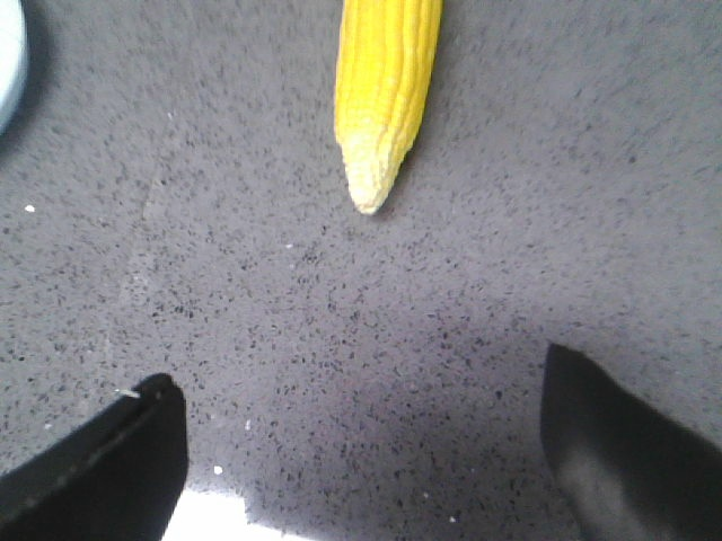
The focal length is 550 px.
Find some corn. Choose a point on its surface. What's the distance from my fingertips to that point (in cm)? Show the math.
Where the fingertips would meet: at (371, 409), depth ≈ 11.7 cm
Corn: at (387, 44), depth ≈ 25.2 cm
Ahead = object depth − fingertip depth = 25.2 − 11.7 = 13.5 cm
Right of the fingertips ≈ 1.1 cm
Down from the fingertips ≈ -12.8 cm
Straight-line distance = √(ahead² + right² + down²) = √(13.5² + 1.1² + (-12.8)²) = 18.6 cm
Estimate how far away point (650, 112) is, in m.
0.291
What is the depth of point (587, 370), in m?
0.108
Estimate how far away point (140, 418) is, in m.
0.095
